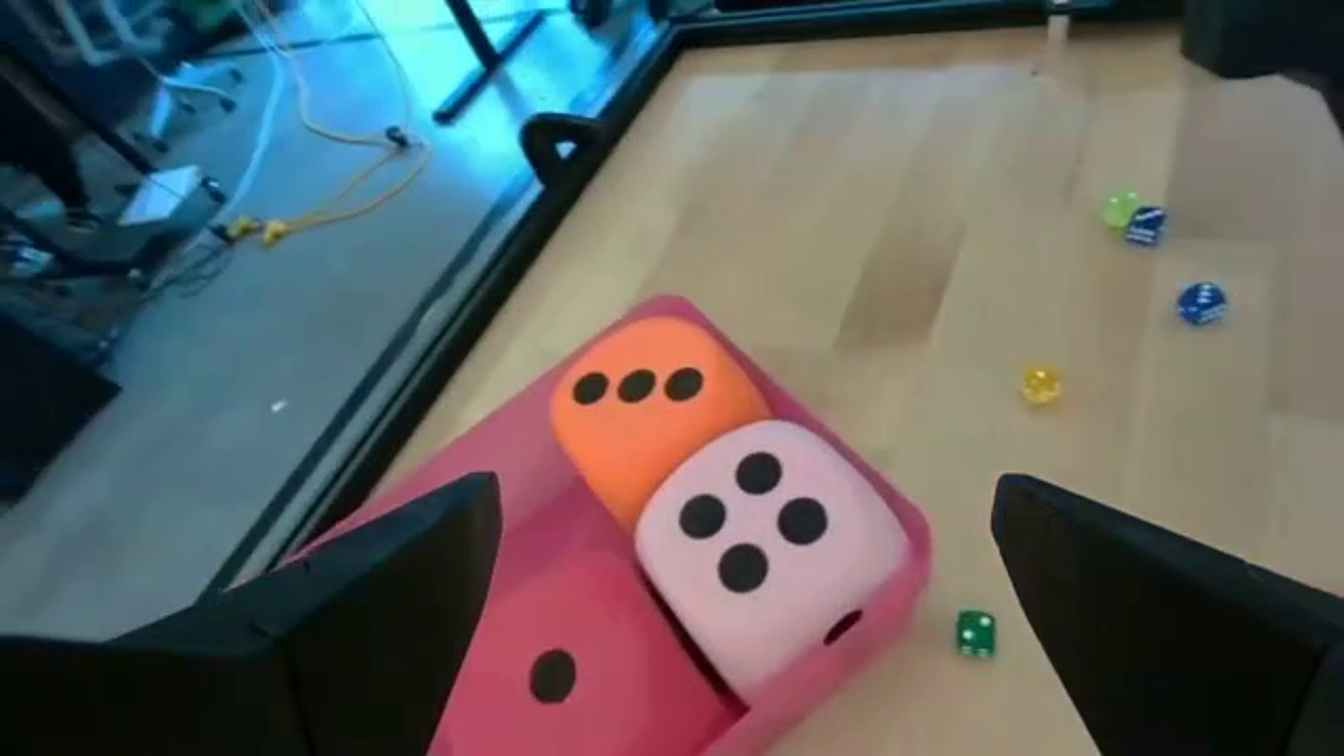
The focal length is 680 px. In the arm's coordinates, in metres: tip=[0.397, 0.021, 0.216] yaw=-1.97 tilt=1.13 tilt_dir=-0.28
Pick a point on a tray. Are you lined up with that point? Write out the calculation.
Tray: pixel (547, 505)
Where the gripper would land, going straight down: below the picture
Offset right in the picture ≈ -0.145 m
Offset up in the picture ≈ 0.164 m
Picture right, in the arm's axes = (cos(yaw), sin(yaw)) = (cos(-1.97), sin(-1.97)) = (-0.389, -0.921)
Picture up, in the arm's axes = (-sin(yaw), cos(yaw)) = (0.921, -0.389)
Move = offset right × picture right + offset up × picture up = -0.145 × (-0.389, -0.921) + 0.164 × (0.921, -0.389) = (0.207, 0.070) m
New position = tip + move = (0.397, 0.021) + (0.207, 0.070) = (0.604, 0.091) m
Length of the move = √(0.207² + 0.070²) = 0.219 m
Lined up (within 0.02 m)? 0.219 ≥ 0.02, so no
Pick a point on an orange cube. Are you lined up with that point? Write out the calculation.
Orange cube: pixel (656, 406)
Where the gripper would land, going straight down: below the picture
Offset right in the picture ≈ -0.053 m
Offset up in the picture ≈ 0.145 m
Picture right, in the arm's axes = (cos(yaw), sin(yaw)) = (cos(-1.97), sin(-1.97)) = (-0.389, -0.921)
Picture up, in the arm's axes = (-sin(yaw), cos(yaw)) = (0.921, -0.389)
Move = offset right × picture right + offset up × picture up = -0.053 × (-0.389, -0.921) + 0.145 × (0.921, -0.389) = (0.154, -0.008) m
New position = tip + move = (0.397, 0.021) + (0.154, -0.008) = (0.551, 0.013) m
Length of the move = √(0.154² + (-0.008)²) = 0.154 m
Lined up (within 0.02 m)? 0.154 ≥ 0.02, so no
